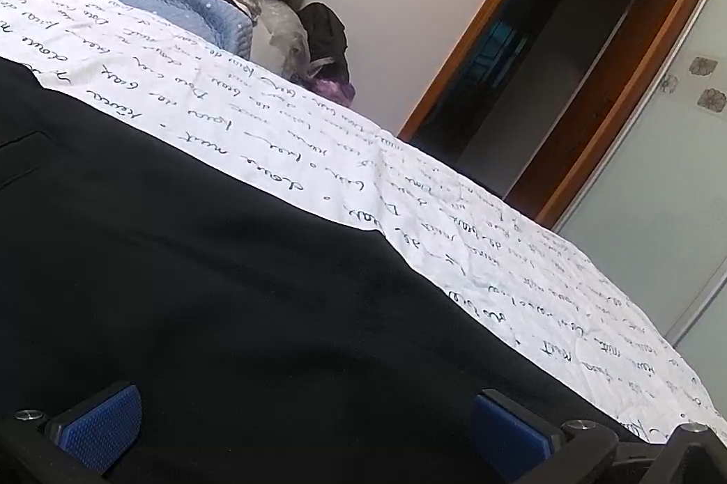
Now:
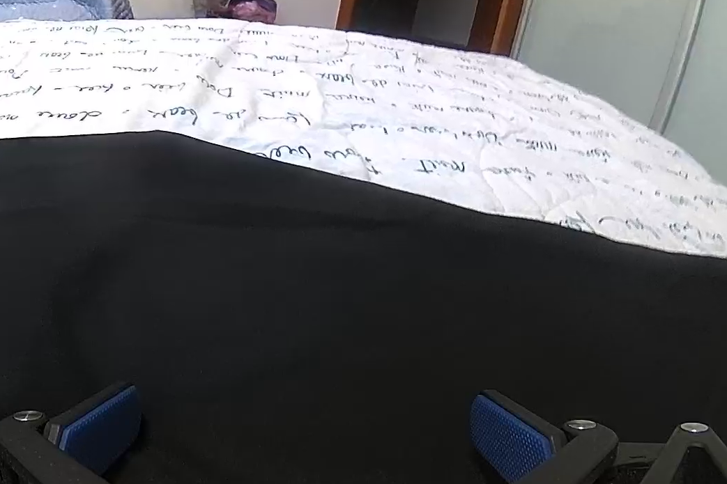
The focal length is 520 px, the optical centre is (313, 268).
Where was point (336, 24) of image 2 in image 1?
[399, 132]
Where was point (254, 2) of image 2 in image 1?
[337, 83]
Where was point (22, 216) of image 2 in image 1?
[290, 282]
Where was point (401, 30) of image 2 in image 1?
[449, 158]
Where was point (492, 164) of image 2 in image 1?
[586, 356]
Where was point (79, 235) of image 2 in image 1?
[348, 326]
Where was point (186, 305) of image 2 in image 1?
[449, 426]
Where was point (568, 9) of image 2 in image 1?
[624, 206]
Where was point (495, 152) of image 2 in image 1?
[586, 345]
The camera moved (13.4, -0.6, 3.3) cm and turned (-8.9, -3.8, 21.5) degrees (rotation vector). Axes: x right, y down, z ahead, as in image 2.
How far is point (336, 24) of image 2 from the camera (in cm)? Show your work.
In image 1: (399, 132)
Lens distortion: too large to triangulate
Estimated depth ≈ 252.8 cm
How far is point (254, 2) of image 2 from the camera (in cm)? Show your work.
In image 1: (337, 83)
Lens distortion: too large to triangulate
Estimated depth ≈ 214.2 cm
